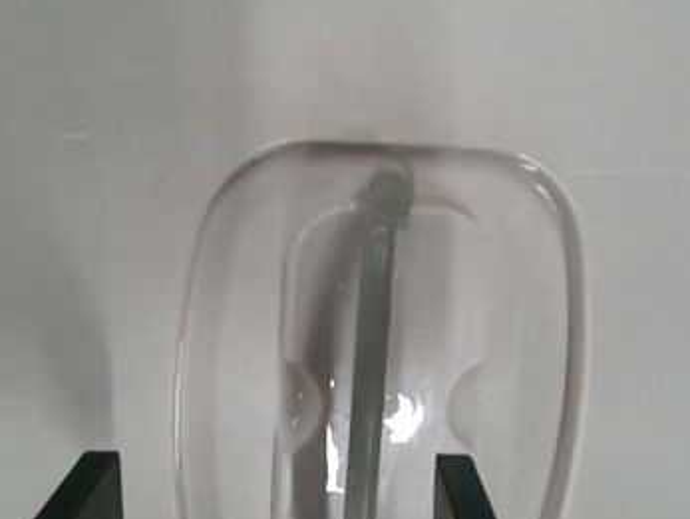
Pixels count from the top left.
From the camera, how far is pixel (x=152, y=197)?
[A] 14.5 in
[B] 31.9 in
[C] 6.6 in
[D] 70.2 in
C
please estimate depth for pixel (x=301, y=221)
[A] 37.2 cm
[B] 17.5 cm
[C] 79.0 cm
B
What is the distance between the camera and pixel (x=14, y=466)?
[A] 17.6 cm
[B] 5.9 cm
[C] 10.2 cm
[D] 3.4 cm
A
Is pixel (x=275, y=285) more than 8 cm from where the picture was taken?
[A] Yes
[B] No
A
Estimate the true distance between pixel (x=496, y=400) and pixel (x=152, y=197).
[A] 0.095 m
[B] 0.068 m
A
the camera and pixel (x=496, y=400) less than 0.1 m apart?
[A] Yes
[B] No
B
